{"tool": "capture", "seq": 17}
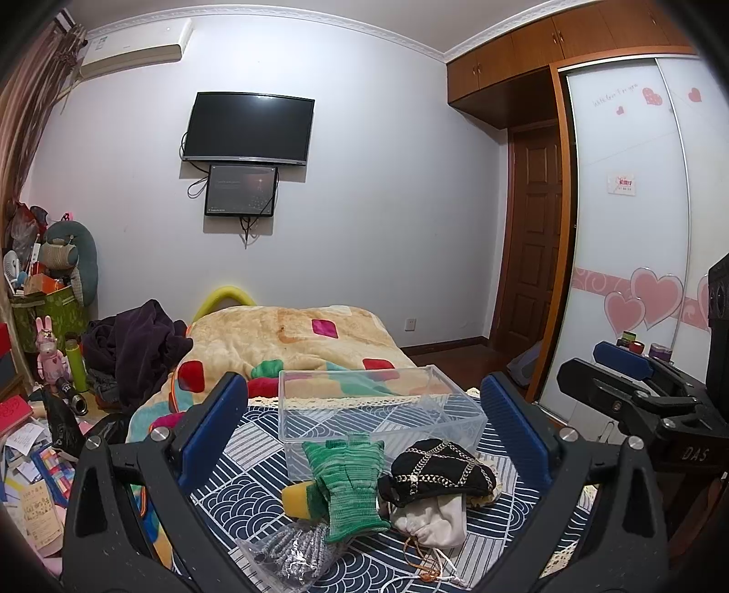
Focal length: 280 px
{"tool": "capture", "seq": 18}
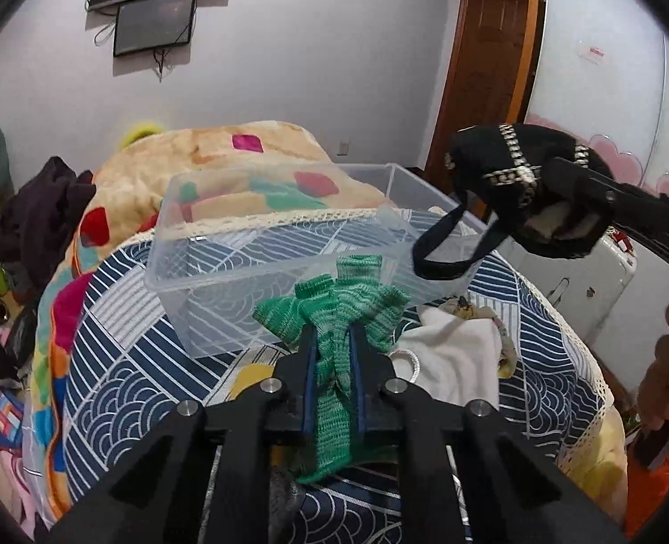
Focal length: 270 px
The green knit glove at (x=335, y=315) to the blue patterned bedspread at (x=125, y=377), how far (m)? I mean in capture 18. I'd say 0.155 meters.
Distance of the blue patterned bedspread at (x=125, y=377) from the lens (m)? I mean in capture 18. I'd say 0.138 meters.
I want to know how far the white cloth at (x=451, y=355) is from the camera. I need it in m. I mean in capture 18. I'd say 0.140 meters.
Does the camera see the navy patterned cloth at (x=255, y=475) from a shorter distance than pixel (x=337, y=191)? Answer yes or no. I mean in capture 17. yes
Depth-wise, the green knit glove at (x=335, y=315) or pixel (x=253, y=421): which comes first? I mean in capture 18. Looks like pixel (x=253, y=421).
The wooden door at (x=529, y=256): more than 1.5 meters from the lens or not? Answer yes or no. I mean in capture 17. yes
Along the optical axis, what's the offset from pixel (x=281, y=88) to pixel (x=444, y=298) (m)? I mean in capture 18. Close to -1.040 meters.
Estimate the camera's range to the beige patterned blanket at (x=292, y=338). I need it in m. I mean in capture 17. I'd say 0.818 meters.
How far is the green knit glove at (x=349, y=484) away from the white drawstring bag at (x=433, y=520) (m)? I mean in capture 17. It's about 0.092 meters.
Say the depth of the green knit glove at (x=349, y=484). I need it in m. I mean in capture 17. The depth is 0.205 meters.
